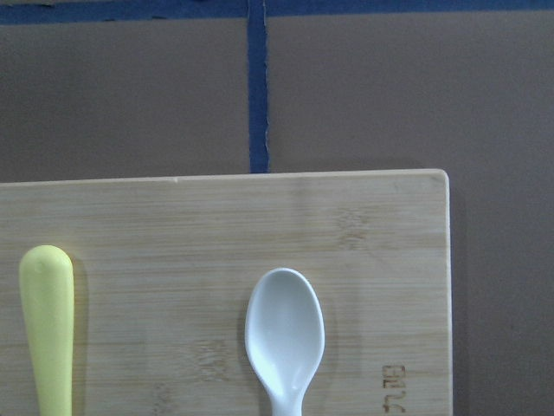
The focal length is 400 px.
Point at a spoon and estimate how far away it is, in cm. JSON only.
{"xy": [283, 331], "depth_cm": 17.6}
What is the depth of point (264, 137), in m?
0.190
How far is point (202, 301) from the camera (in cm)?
18.1
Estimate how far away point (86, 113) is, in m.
0.191
